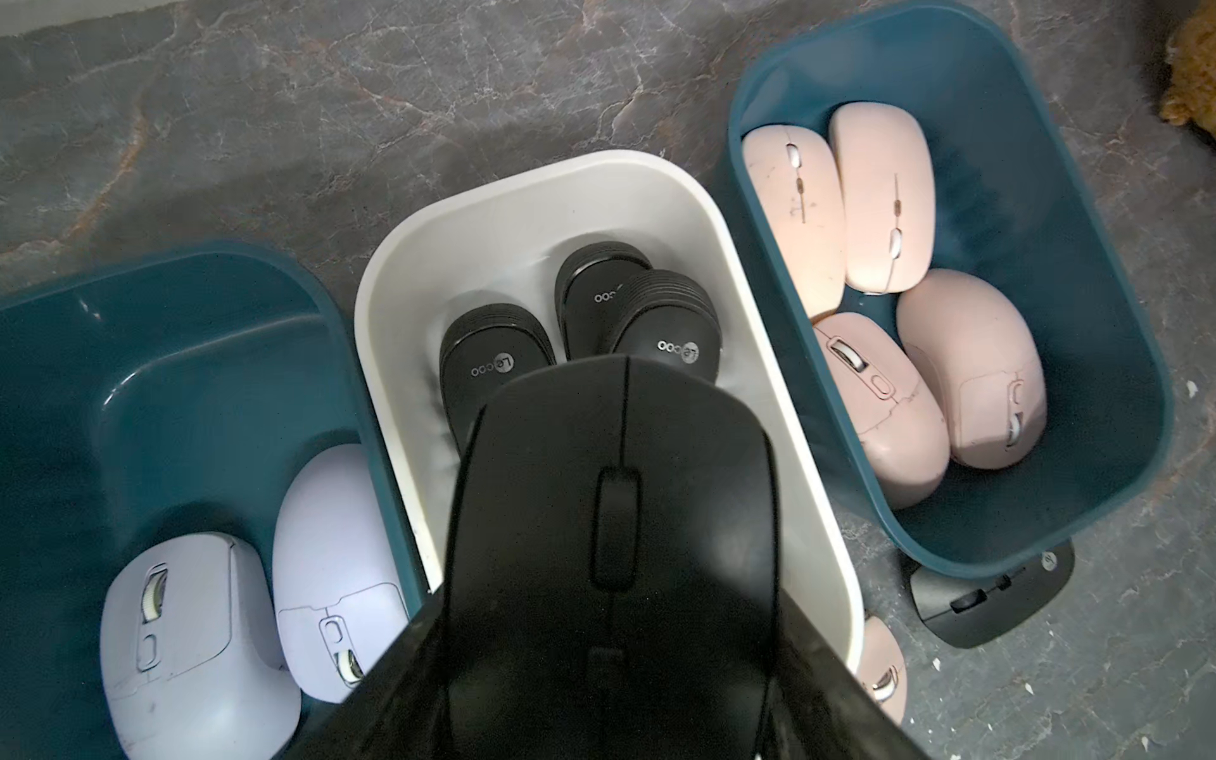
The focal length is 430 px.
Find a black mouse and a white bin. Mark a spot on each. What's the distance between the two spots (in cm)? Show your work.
Black mouse: at (610, 610), depth ≈ 6.6 cm
White bin: at (483, 246), depth ≈ 20.7 cm
Offset in the image plane ≈ 10.8 cm
Depth offset = 20.7 - 6.6 = 14.1 cm
Straight-line distance = sqrt(offset in the image plane^2 + depth offset^2) = sqrt(10.8^2 + 14.1^2) = 17.8 cm
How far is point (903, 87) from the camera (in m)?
0.250
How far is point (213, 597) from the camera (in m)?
0.188
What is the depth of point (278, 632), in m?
0.204
